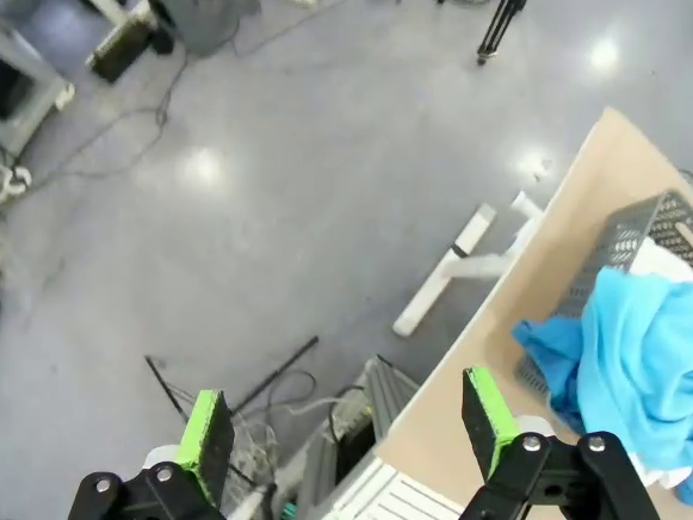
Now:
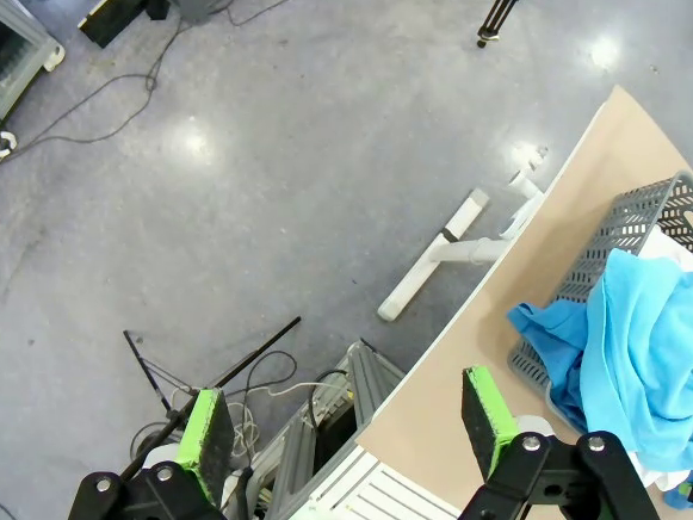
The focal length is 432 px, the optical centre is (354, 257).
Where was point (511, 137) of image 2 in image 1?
[514, 152]
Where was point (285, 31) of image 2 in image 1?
[289, 59]
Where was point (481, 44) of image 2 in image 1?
[480, 62]
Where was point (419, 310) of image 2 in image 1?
[432, 326]
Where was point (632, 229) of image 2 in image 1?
[624, 245]
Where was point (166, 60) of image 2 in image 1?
[174, 94]
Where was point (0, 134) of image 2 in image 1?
[15, 171]
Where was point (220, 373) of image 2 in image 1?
[241, 394]
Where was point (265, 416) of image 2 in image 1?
[287, 434]
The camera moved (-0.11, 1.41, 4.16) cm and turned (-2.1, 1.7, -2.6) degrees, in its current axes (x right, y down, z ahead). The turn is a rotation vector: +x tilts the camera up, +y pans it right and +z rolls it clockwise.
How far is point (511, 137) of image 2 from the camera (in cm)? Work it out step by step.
Same point in image 1: (514, 152)
Lens distortion: too large to triangulate
Estimated depth ≈ 137.9 cm
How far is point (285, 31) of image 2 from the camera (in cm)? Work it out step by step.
Same point in image 1: (289, 59)
Lens distortion: too large to triangulate
Estimated depth ≈ 133.2 cm
